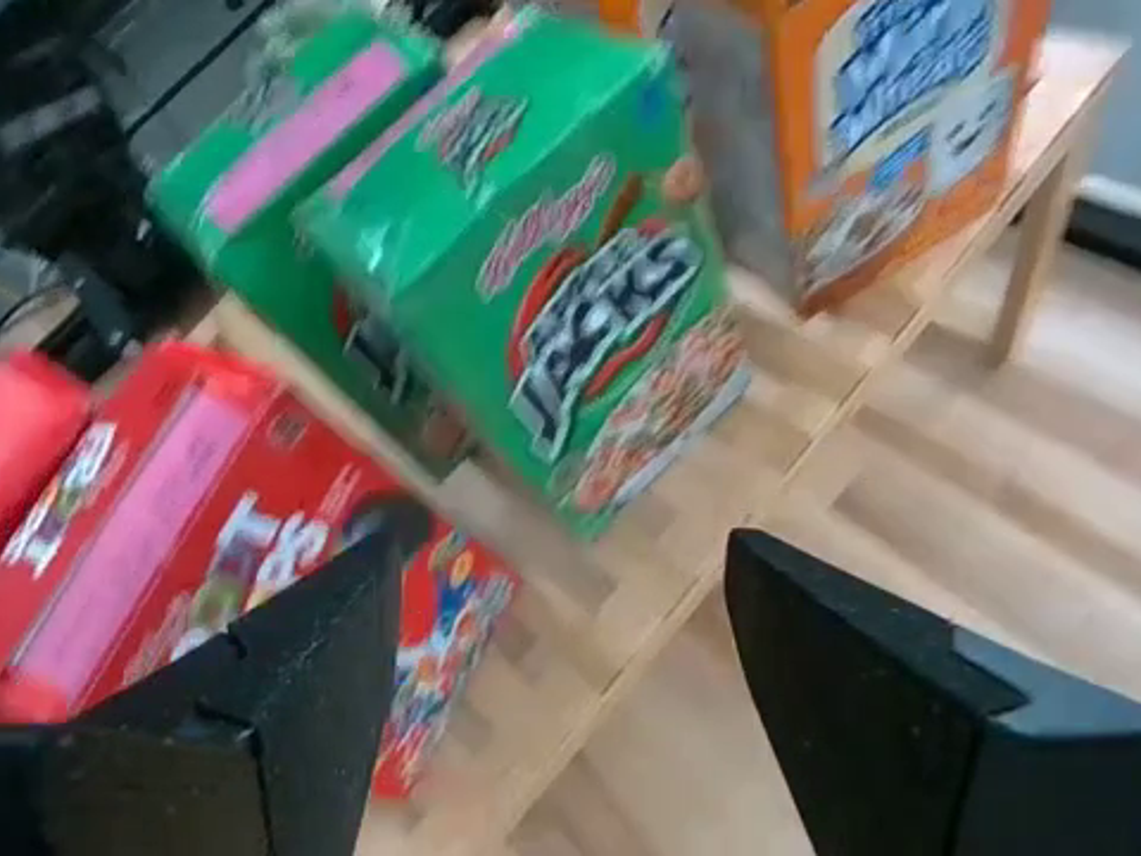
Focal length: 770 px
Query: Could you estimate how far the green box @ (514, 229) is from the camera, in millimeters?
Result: about 148 millimeters
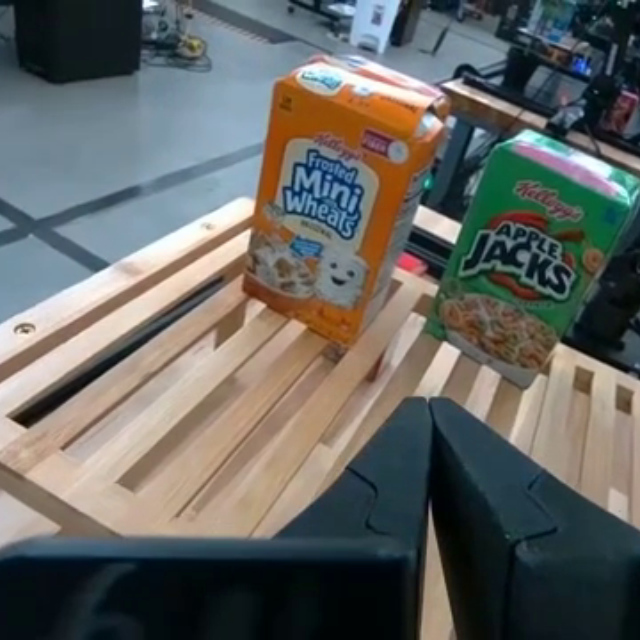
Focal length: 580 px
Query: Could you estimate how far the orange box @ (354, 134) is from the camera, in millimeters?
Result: about 259 millimeters
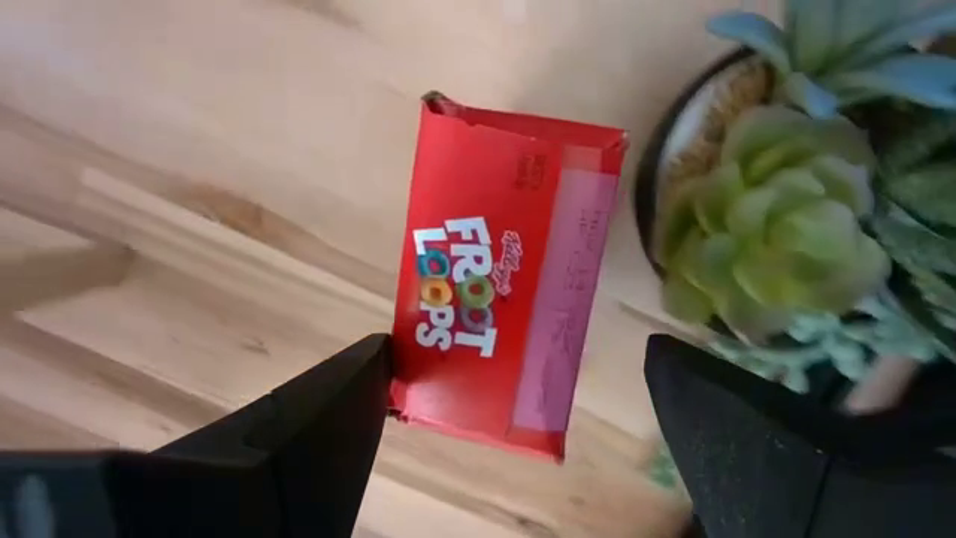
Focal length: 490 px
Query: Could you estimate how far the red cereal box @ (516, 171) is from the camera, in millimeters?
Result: about 98 millimeters
